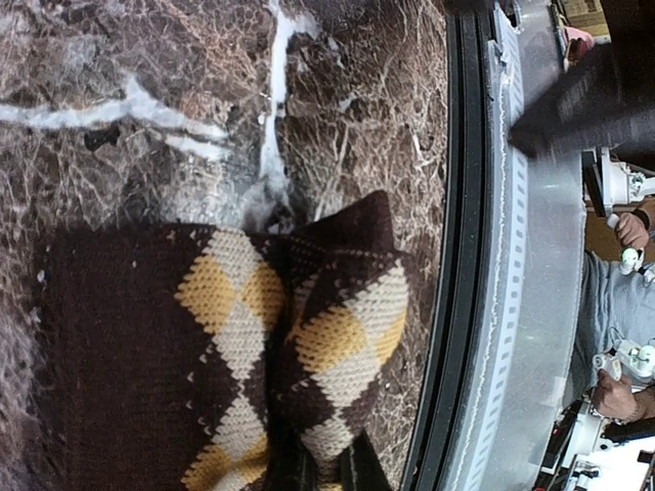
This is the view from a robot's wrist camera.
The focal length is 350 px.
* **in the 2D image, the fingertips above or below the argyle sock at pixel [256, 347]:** below
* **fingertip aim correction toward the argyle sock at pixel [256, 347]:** left by 0.016 m, then up by 0.038 m
